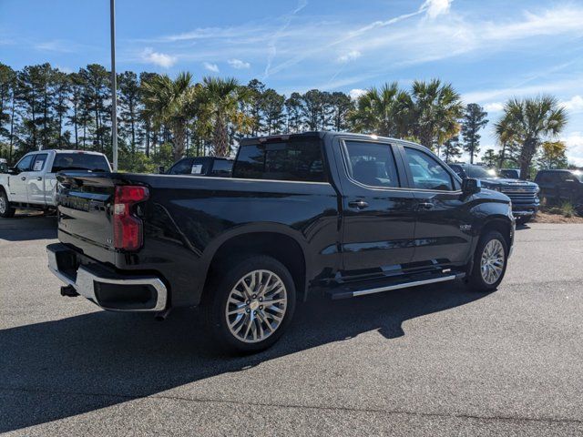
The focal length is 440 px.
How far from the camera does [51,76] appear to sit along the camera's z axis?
5306 cm

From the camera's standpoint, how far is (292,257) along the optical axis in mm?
4062

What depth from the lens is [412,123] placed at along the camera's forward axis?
24984mm

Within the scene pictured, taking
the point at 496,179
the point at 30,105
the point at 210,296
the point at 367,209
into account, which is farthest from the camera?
the point at 30,105

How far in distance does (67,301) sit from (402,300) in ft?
13.0

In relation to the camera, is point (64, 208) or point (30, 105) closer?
point (64, 208)

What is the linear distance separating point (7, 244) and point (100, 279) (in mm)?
6959

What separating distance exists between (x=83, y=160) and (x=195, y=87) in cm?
1426

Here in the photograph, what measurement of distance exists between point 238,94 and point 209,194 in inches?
783

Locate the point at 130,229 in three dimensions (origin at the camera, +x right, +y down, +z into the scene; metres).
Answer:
(-1.15, 0.08, 3.15)

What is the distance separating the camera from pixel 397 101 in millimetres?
25078

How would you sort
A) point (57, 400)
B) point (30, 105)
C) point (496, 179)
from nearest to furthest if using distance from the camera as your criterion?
point (57, 400) → point (496, 179) → point (30, 105)

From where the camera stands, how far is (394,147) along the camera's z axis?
4.97 metres

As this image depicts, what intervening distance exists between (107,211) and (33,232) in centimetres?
842

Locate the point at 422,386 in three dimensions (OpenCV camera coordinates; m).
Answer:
(0.97, 1.25, 3.27)

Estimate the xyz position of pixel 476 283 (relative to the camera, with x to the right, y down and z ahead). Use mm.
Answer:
(2463, 865, 5844)

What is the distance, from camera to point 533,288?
6277mm

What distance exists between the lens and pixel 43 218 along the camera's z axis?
1289 centimetres

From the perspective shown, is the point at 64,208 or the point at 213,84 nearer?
the point at 64,208

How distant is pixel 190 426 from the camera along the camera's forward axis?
2.69 metres

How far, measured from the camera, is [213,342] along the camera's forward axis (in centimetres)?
371

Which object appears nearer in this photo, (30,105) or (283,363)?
(283,363)

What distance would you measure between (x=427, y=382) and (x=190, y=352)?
1.96 m
